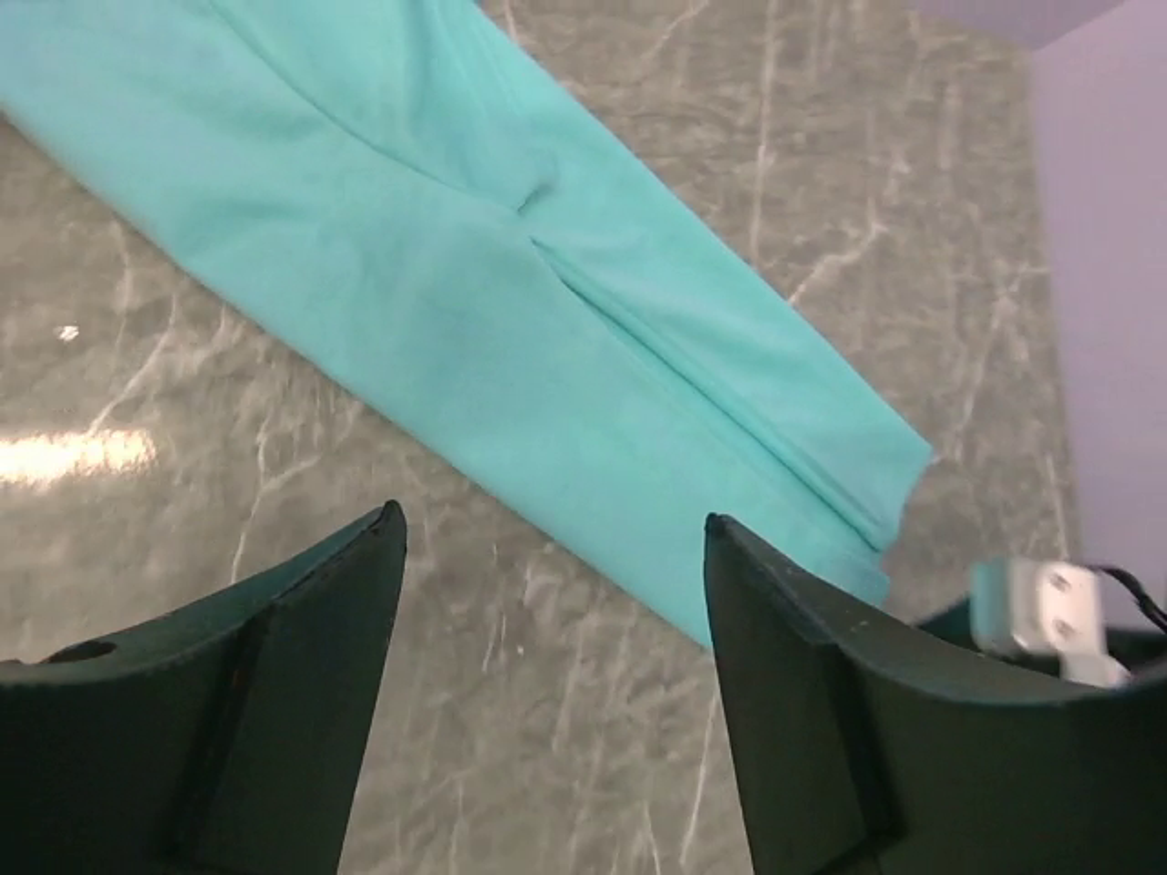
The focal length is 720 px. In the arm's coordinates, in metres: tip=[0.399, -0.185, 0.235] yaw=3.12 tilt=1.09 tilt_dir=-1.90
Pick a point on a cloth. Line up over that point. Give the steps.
Cloth: pixel (361, 168)
Where the gripper would land: (334, 528)
Gap right in the image ≈ 0.001 m
Gap up in the image ≈ 0.180 m
Image right, in the arm's axes = (cos(yaw), sin(yaw)) = (cos(3.12), sin(3.12)) = (-1.000, 0.022)
Image up, in the arm's axes = (-sin(yaw), cos(yaw)) = (-0.022, -1.000)
Move = gap right * image right + gap up * image up = 0.001 * (-1.000, 0.022) + 0.180 * (-0.022, -1.000) = (-0.005, -0.180) m
Target = tip + move = (0.399, -0.185) + (-0.005, -0.180) = (0.394, -0.365) m
Distance to move = sqrt((-0.005)^2 + (-0.180)^2) = 0.180 m
Lined up already (within 0.02 m)? 0.180 >= 0.02, so no
